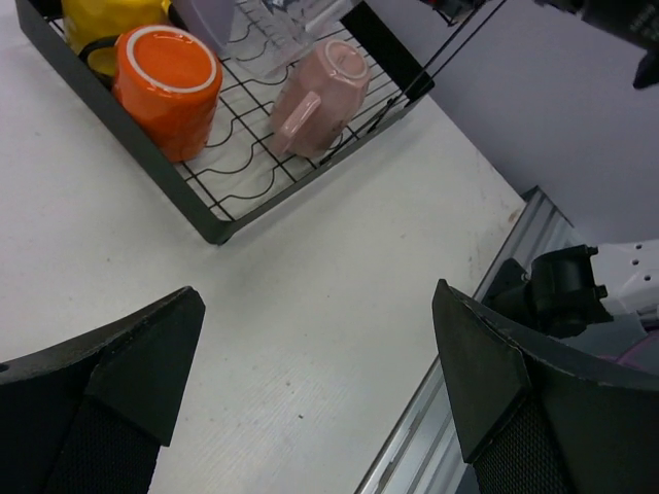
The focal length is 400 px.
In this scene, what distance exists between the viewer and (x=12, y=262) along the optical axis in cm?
31.9

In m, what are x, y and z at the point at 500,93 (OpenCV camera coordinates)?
(0.275, -0.262, 0.664)

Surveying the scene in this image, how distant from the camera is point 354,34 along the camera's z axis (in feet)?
2.011

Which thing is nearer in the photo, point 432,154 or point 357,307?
point 357,307

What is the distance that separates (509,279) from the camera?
0.575 meters

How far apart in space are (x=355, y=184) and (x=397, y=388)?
25.5 cm

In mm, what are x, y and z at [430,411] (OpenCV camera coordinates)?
(105, 178, 440)

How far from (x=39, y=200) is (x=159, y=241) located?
0.337ft

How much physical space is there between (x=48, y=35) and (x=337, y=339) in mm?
385

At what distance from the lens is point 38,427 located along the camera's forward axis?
0.070 meters

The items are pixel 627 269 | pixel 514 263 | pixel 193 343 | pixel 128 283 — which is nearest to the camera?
pixel 193 343

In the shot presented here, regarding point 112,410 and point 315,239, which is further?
point 315,239

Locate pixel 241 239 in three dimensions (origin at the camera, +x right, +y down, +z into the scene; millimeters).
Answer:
(-99, -11, 420)

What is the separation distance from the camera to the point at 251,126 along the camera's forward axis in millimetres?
468

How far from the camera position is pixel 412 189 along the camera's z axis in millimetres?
572

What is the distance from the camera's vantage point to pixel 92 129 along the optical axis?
391 mm

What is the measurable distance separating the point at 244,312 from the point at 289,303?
0.049 m

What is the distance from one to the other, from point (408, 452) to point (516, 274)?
0.312 metres

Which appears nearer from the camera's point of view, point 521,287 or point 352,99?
point 352,99

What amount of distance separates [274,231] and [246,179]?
0.065 metres

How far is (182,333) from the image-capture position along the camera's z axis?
0.130 m

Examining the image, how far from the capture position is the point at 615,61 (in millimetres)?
555

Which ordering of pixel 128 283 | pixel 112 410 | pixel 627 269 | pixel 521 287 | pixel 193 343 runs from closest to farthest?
pixel 112 410
pixel 193 343
pixel 128 283
pixel 627 269
pixel 521 287
